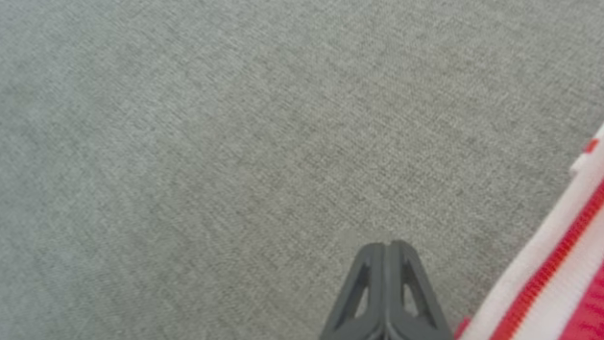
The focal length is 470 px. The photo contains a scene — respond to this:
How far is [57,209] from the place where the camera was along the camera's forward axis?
0.580 feet

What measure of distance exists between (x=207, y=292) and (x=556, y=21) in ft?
0.44

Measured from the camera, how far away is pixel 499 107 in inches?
5.15

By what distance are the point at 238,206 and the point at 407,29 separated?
0.08 m

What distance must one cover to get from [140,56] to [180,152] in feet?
0.20

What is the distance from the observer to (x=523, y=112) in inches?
4.98

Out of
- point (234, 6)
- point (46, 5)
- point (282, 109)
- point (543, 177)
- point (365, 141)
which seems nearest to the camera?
point (543, 177)

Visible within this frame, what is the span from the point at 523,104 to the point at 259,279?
0.09 metres

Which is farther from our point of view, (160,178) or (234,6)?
(234,6)

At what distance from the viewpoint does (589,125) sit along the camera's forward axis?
11.7 cm

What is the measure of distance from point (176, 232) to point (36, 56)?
13.6 cm

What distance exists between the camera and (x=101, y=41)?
0.740 ft

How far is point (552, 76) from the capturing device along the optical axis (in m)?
0.13

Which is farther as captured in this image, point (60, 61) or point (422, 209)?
point (60, 61)

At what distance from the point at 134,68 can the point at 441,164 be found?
132 millimetres

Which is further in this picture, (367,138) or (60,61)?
(60,61)

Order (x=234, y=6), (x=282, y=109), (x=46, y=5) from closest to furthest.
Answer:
(x=282, y=109) → (x=234, y=6) → (x=46, y=5)

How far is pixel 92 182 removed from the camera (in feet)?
0.58

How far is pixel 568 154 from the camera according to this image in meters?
0.11

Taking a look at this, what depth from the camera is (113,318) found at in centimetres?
14.1

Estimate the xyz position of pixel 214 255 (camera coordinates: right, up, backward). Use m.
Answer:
(-0.024, -0.024, -0.139)

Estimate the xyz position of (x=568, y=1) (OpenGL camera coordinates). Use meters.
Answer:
(0.086, 0.055, -0.148)

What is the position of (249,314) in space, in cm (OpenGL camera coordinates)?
(-1.4, -3.8, -12.4)
